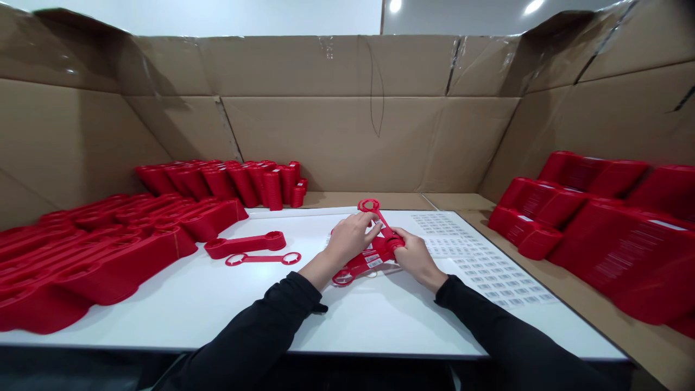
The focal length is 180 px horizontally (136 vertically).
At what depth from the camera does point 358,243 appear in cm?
29.9

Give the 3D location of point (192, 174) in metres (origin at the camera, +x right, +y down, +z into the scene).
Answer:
(-0.493, -0.076, 0.535)

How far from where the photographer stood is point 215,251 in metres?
0.363

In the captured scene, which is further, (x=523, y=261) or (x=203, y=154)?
(x=203, y=154)

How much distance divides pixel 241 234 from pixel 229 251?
3.62 inches

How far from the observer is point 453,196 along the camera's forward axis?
44.78 inches

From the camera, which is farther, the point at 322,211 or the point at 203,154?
the point at 203,154

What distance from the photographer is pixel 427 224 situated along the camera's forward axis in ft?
1.647

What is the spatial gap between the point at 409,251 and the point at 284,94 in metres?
0.722

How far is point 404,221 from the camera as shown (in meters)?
0.517

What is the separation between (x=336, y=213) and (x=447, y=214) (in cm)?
35.4

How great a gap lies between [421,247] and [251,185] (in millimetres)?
549

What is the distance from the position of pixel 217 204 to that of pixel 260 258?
0.781 ft

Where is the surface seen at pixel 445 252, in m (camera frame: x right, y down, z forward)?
(0.199, 0.171, 0.381)

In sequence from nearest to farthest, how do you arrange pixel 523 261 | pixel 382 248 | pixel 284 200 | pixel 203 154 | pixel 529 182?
1. pixel 382 248
2. pixel 523 261
3. pixel 529 182
4. pixel 284 200
5. pixel 203 154

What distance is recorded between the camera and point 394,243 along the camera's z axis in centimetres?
31.3

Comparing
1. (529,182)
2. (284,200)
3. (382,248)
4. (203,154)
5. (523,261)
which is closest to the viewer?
(382,248)

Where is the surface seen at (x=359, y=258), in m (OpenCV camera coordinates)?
(0.011, 0.159, 0.320)

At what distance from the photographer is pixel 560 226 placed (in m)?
0.354

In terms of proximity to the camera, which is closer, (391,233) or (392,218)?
(391,233)

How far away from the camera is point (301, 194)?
58.8 centimetres

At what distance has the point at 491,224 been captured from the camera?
0.483m

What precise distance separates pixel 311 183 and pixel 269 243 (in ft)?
1.297
